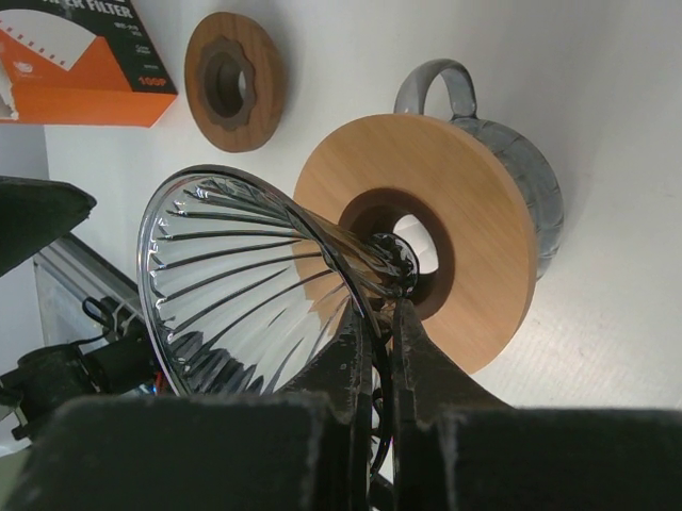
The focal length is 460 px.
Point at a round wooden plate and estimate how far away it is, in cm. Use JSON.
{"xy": [396, 165], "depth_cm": 18.4}
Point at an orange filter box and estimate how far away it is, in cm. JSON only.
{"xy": [58, 63], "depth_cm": 33.9}
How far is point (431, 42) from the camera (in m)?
0.27
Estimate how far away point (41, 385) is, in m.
0.45
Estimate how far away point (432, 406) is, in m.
0.07
